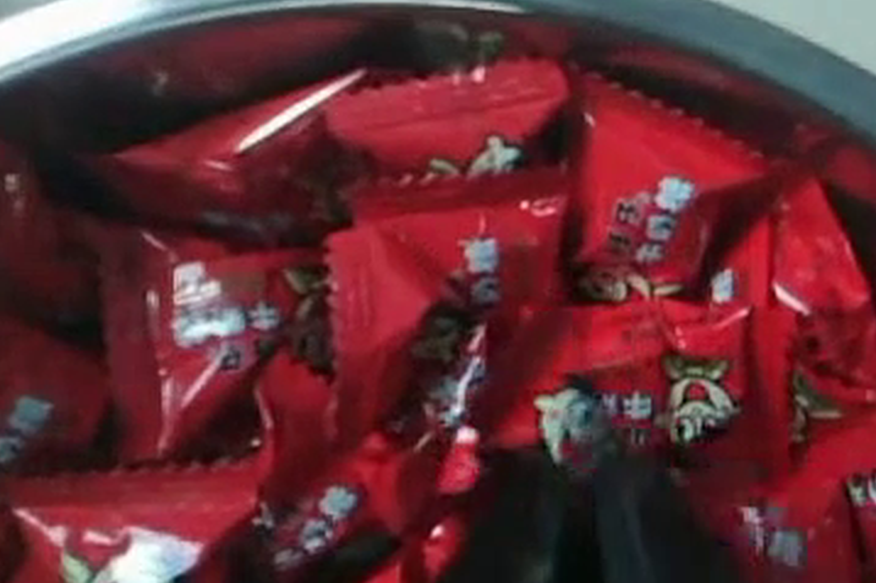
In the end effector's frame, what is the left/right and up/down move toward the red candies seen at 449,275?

1.7 cm to the left, then 1.1 cm up

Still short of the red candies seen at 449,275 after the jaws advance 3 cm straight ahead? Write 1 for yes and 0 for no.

1

